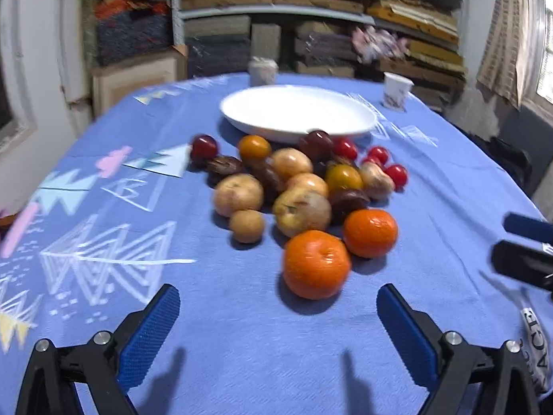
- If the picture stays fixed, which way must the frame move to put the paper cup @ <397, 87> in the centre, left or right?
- Right
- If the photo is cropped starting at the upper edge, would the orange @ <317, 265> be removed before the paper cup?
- No
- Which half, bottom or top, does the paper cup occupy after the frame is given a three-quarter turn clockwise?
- Top
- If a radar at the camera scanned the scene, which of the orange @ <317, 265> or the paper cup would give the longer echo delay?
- The paper cup
